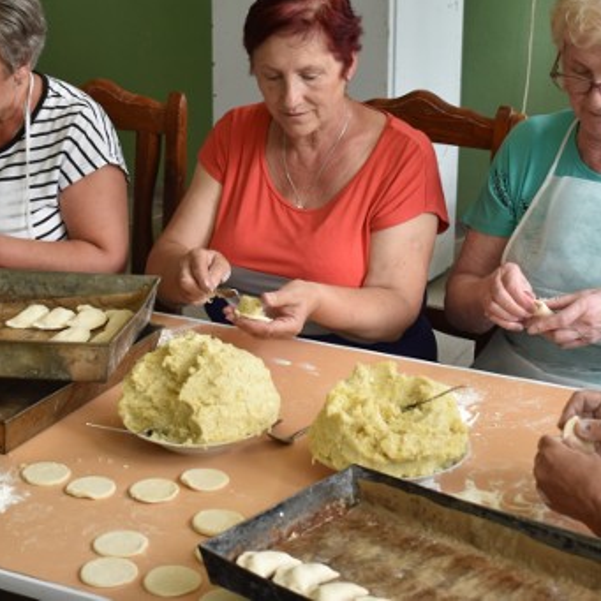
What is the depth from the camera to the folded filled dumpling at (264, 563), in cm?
150.5
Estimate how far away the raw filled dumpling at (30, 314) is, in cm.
225.8
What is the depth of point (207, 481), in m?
1.823
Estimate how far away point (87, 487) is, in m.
1.808
